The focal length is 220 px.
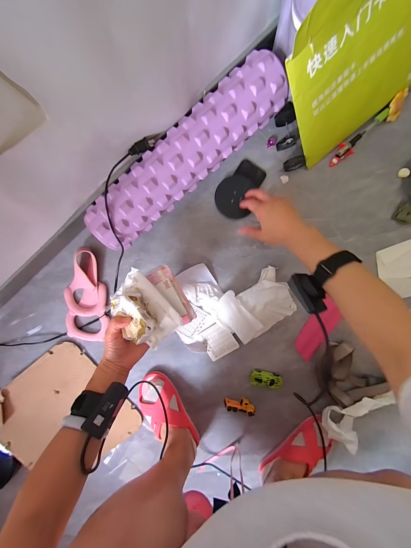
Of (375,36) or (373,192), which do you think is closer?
(375,36)

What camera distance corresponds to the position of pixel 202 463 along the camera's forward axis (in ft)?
1.904

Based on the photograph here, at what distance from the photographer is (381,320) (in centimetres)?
25.8

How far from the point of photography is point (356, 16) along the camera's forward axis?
0.307 metres

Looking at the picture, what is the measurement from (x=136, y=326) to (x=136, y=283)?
0.246ft

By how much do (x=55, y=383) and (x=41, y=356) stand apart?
78mm

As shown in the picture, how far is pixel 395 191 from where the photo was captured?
0.482 m

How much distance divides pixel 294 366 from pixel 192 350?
0.845ft

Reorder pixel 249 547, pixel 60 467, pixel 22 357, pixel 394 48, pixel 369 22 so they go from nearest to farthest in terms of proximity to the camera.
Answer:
pixel 249 547 → pixel 60 467 → pixel 369 22 → pixel 394 48 → pixel 22 357

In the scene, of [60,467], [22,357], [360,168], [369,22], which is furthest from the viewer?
[22,357]

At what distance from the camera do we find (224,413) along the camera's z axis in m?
0.564

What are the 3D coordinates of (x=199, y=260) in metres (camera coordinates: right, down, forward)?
(-0.015, -0.031, 0.511)

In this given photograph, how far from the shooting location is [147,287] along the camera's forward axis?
0.385 m

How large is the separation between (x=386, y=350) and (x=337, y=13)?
0.434 meters

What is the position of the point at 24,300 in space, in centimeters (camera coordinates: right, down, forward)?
(-45.0, 6.6, 53.8)

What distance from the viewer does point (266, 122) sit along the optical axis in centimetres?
42.2

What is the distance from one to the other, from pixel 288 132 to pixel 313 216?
0.185 metres

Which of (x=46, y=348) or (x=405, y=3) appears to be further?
(x=46, y=348)

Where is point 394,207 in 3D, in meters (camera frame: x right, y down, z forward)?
(0.422, -0.149, 0.483)

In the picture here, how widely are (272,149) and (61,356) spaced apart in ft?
2.283

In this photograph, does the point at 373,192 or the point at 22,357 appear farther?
the point at 22,357

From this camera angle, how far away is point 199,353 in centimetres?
54.4

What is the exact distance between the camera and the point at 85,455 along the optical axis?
30.0 centimetres
